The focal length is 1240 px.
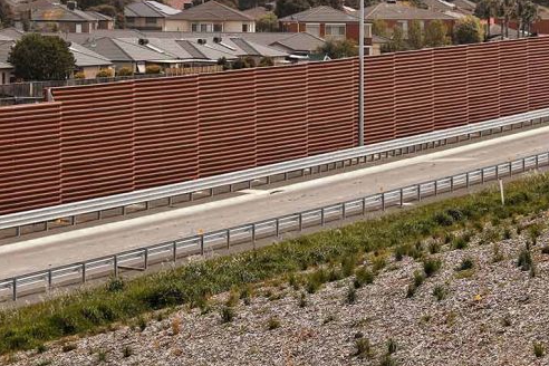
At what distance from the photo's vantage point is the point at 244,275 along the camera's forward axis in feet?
100.0

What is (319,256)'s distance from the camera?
1266 inches

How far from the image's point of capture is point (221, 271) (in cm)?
3089

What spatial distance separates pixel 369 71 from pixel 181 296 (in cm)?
2967

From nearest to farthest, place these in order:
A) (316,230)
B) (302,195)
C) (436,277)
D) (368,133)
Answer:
(436,277) < (316,230) < (302,195) < (368,133)

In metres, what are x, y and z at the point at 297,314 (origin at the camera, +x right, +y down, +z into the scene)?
(0.46, 2.64, 25.21)

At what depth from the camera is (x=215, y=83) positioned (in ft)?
164

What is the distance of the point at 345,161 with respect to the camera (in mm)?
51798

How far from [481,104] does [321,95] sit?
506 inches

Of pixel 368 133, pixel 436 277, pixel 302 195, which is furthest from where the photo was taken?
pixel 368 133

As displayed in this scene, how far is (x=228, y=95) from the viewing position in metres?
50.5

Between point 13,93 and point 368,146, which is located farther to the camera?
point 13,93

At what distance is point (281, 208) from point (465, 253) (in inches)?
624

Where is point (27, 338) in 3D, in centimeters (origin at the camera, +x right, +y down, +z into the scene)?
(-523, 329, 2678)

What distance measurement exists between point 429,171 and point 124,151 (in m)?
12.2

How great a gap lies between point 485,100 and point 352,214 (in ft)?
89.3

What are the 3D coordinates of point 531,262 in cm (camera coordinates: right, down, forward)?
(512, 159, 2469)

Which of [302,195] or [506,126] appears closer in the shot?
[302,195]

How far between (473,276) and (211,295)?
6.68 meters

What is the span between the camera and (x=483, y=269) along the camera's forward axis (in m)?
25.4

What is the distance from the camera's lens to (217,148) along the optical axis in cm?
4983

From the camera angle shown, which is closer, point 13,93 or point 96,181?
point 96,181

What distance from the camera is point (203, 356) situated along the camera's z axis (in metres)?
23.7
